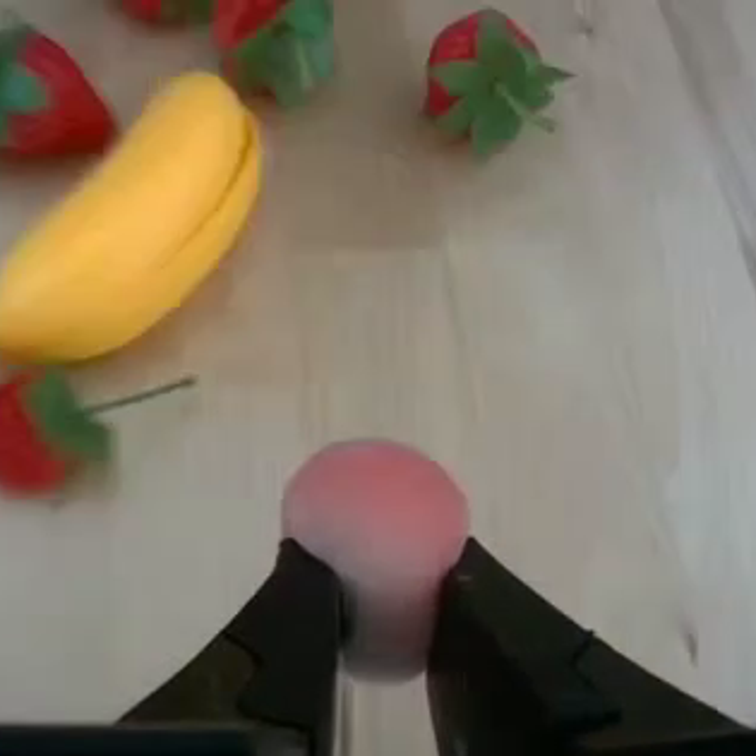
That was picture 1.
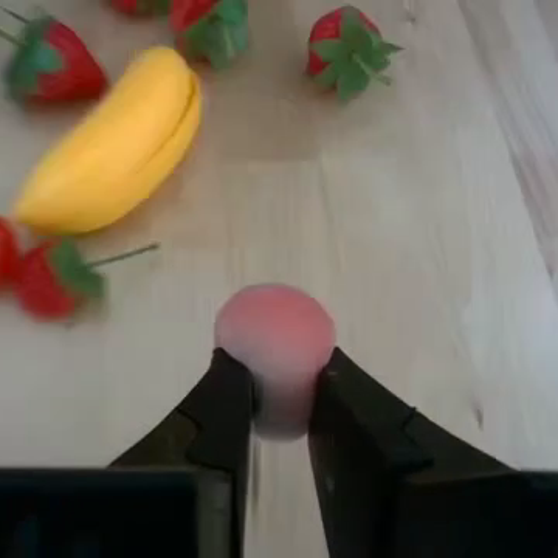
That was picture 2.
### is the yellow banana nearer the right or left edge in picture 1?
left

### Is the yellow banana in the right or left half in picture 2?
left

